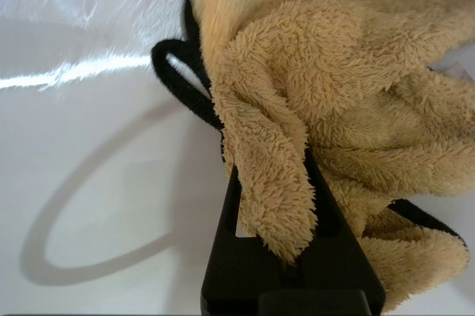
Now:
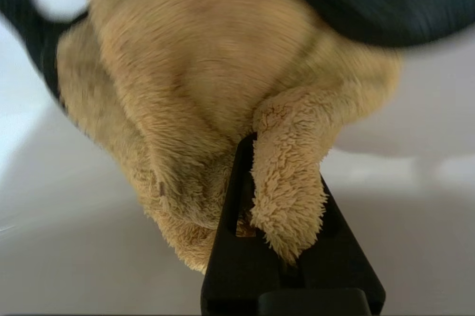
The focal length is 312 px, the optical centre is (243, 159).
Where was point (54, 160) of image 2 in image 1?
out of view
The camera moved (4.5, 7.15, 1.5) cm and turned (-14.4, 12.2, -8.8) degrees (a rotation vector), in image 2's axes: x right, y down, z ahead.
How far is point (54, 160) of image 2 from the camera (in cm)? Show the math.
Same point in image 1: out of view, so can't triangulate
Depth by eye ≈ 17.5 cm
